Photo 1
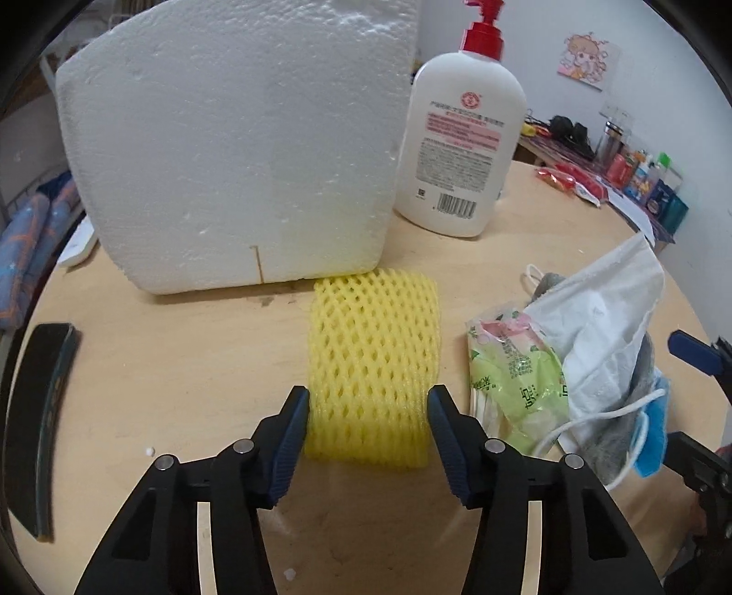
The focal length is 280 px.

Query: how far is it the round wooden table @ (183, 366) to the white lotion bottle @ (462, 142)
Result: ~21.0 centimetres
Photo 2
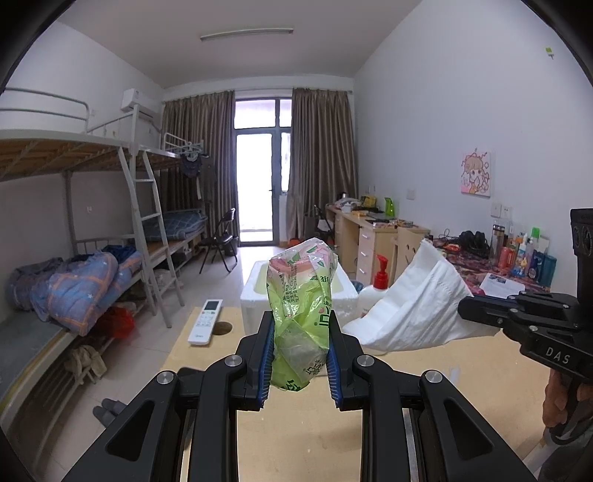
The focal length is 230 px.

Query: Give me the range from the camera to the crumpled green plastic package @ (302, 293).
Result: Approximately 11.0 centimetres.
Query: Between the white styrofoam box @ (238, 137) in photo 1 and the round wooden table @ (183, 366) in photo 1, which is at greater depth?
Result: Farther: the round wooden table
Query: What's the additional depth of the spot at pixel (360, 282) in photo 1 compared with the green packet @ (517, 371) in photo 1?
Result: 5.1 centimetres, approximately.
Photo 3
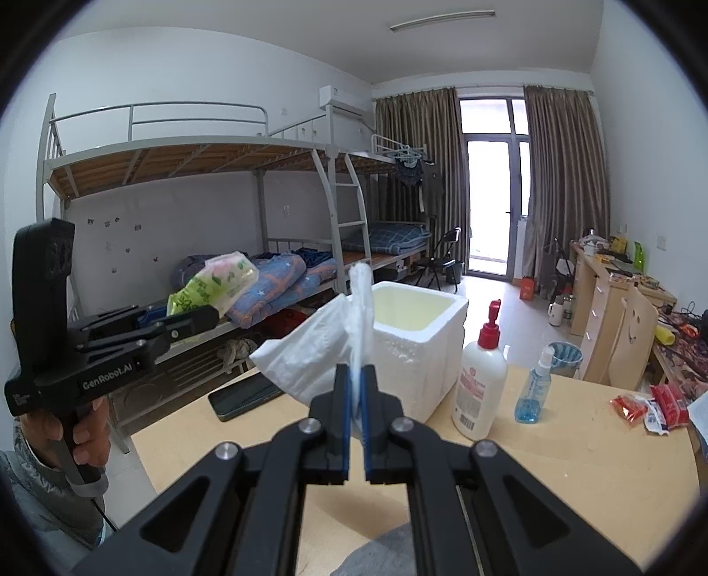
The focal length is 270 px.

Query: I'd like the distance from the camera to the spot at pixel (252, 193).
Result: Estimated at 239.3 centimetres.
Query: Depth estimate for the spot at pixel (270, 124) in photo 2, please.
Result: Close to 335.4 centimetres.
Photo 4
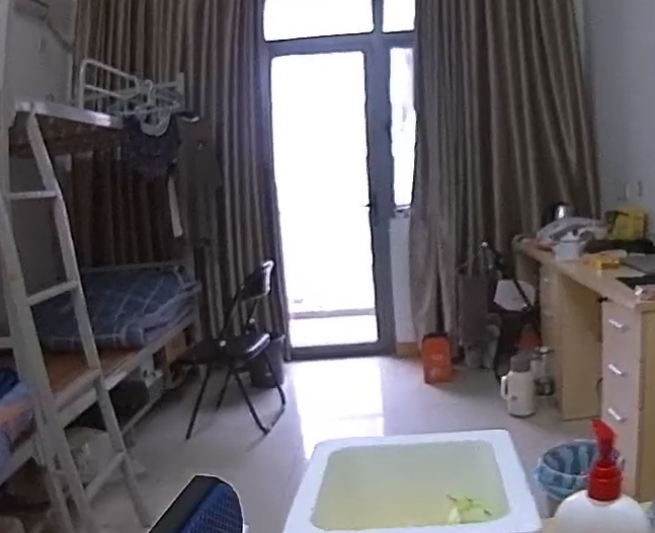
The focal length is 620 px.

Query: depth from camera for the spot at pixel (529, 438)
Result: Roughly 247.8 centimetres from the viewpoint.
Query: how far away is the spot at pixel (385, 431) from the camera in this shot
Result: Somewhere near 278.9 centimetres.
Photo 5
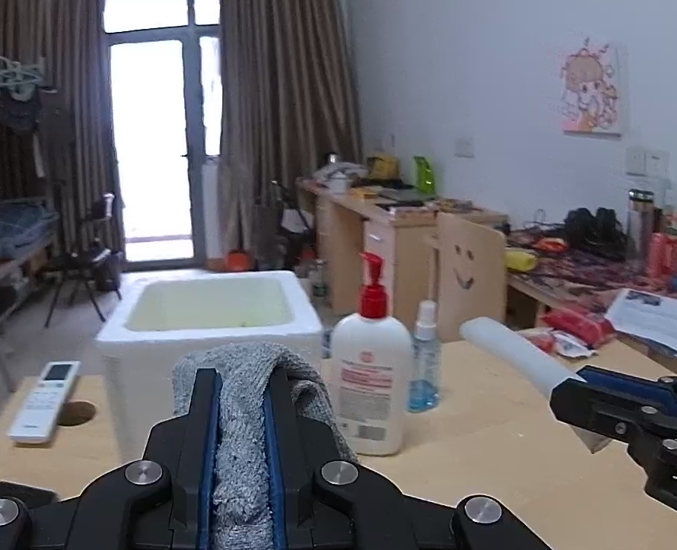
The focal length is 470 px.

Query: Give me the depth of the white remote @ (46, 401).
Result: 45.8 centimetres or so.
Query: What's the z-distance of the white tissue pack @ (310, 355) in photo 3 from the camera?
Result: 14.7 centimetres, roughly.
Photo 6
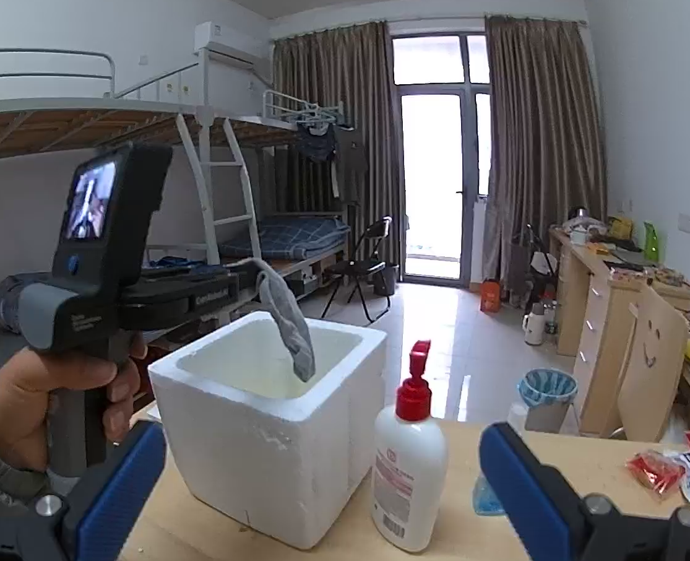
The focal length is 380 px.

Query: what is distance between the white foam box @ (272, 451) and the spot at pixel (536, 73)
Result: Around 371.6 centimetres.
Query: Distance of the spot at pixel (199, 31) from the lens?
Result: 266.3 centimetres or so.
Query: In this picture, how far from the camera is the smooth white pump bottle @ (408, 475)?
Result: Its depth is about 25.9 centimetres.
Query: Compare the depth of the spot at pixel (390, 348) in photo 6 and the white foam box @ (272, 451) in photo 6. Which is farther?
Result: The spot at pixel (390, 348) in photo 6 is the more distant one.
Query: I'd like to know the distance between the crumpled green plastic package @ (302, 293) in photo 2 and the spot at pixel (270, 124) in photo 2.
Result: Somewhere around 398.8 centimetres.
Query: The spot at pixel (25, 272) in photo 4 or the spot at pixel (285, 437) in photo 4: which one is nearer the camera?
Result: Should be the spot at pixel (285, 437) in photo 4.
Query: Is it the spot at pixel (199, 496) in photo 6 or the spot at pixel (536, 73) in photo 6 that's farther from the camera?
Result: The spot at pixel (536, 73) in photo 6 is further.
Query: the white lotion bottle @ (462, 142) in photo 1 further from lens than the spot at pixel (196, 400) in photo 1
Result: yes
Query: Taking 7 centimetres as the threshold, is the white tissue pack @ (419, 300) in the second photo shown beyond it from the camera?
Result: yes
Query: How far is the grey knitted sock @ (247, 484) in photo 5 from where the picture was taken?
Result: Roughly 8.4 centimetres from the viewpoint.
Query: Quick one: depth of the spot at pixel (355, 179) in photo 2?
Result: Looks like 351.6 centimetres.
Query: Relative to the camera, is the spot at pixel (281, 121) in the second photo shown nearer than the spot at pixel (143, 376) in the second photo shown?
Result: no
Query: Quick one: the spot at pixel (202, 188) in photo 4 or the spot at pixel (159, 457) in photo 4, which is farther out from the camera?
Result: The spot at pixel (202, 188) in photo 4 lies farther out.
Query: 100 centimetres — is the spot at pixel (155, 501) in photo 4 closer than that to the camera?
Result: no
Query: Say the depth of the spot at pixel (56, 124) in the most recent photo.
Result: Around 125.4 centimetres.
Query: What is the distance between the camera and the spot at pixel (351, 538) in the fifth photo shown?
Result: Its depth is about 6.6 centimetres.
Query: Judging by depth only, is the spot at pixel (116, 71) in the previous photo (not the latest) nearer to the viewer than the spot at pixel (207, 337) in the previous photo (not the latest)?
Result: no
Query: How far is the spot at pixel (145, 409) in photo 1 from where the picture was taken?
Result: Somewhere near 10.7 centimetres.
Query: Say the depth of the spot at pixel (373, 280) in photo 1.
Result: Somewhere near 15.8 centimetres.
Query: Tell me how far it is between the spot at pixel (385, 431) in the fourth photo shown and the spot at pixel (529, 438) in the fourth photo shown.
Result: Approximately 66.9 centimetres.
